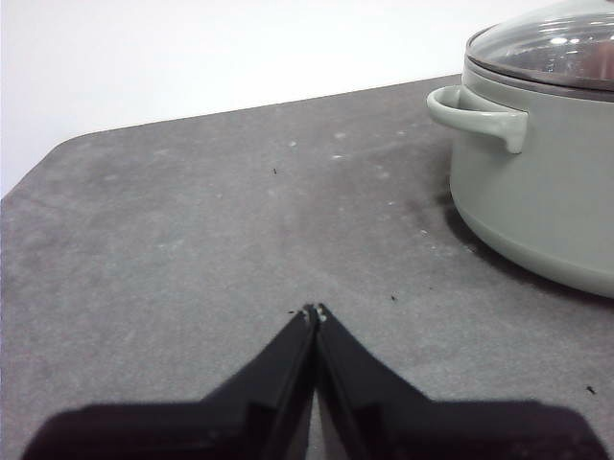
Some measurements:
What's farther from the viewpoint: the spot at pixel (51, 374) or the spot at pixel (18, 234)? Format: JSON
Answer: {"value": "spot at pixel (18, 234)"}
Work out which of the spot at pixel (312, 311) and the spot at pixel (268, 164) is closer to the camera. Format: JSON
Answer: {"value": "spot at pixel (312, 311)"}
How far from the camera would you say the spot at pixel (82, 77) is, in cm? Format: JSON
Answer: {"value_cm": 67.9}
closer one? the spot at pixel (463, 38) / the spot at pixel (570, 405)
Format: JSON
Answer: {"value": "spot at pixel (570, 405)"}
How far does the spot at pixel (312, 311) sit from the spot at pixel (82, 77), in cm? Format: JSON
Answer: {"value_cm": 71.0}
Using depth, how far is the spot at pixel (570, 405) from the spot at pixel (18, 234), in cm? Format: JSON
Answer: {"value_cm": 51.0}
